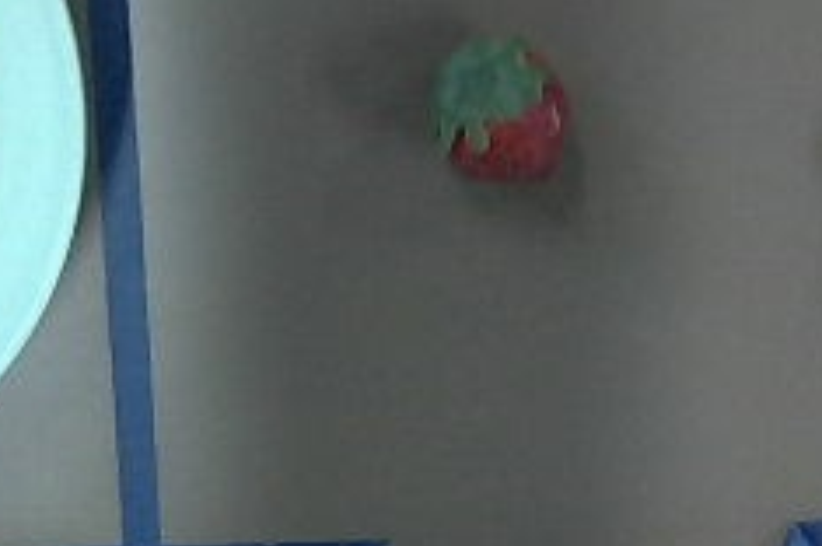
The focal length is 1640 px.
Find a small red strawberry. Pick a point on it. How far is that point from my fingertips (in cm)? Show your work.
Where the fingertips would meet: pixel (429, 528), depth ~ 15.9 cm
Small red strawberry: pixel (505, 117), depth ~ 37.0 cm
Forward = object depth - fingertip depth = 37.0 - 15.9 = 21.1 cm
Right of the fingertips ~ 3.2 cm
Down from the fingertips ~ -4.2 cm
Total distance = sqrt(forward**2 + right**2 + down**2) = sqrt(21.1**2 + 3.2**2 + (-4.2)**2) = 21.8 cm
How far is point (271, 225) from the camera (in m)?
0.398
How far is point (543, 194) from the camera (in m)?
0.397
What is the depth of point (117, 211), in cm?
39.6
